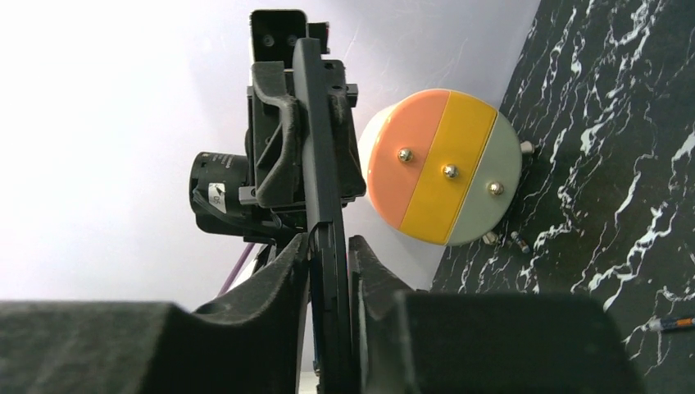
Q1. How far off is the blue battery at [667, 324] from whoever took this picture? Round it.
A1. 0.31 m

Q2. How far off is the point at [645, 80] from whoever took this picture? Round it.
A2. 0.42 m

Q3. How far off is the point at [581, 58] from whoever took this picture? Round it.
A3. 0.53 m

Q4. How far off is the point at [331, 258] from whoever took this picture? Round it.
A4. 0.13 m

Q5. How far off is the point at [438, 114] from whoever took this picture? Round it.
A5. 0.52 m

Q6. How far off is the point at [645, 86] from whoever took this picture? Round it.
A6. 0.41 m

